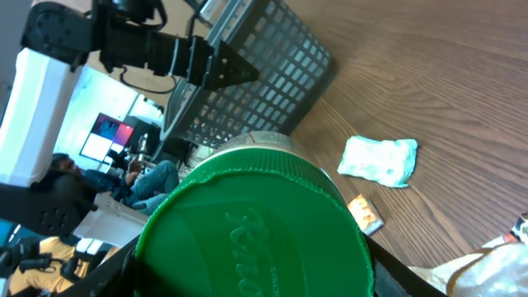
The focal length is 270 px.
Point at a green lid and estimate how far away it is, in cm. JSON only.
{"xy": [252, 234], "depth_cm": 8.5}
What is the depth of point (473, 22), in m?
0.427
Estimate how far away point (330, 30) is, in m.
0.766
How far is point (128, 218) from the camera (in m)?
0.451
